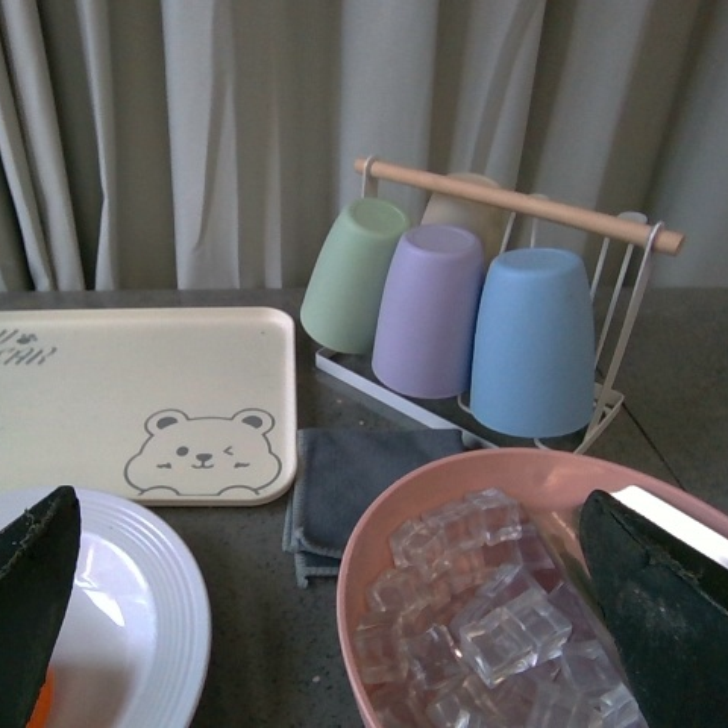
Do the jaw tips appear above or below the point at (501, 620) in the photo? The jaw tips appear above the point at (501, 620) in the photo.
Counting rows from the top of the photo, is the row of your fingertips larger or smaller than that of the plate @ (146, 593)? The row number is smaller for the fingertips.
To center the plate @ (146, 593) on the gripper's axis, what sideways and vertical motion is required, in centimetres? It needs 8.2 centimetres left and 20.0 centimetres down.
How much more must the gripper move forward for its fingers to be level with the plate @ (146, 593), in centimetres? Estimated 14.7 centimetres.
